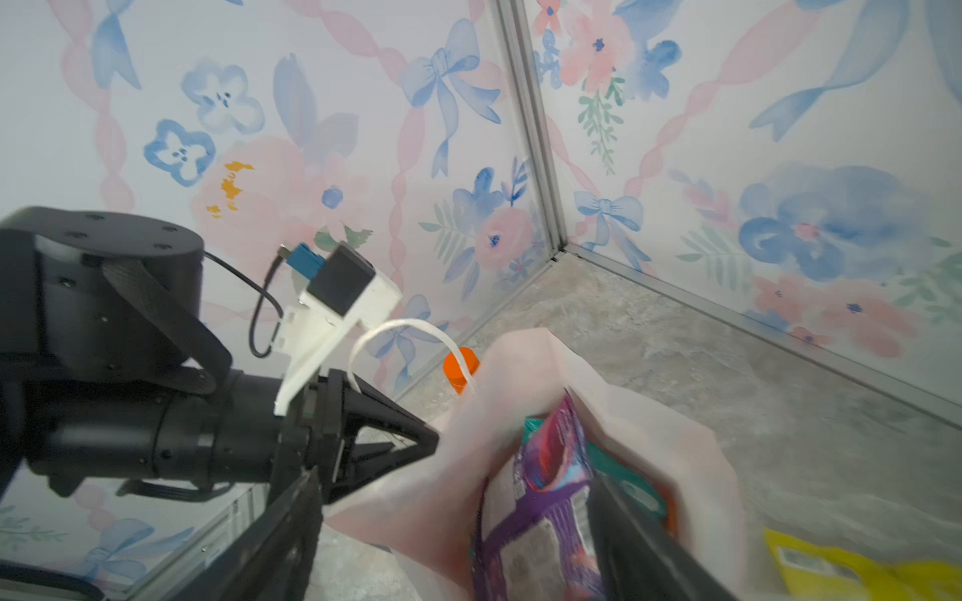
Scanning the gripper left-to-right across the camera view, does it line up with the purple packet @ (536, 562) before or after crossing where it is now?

after

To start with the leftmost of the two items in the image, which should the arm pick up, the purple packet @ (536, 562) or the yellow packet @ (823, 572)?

the purple packet

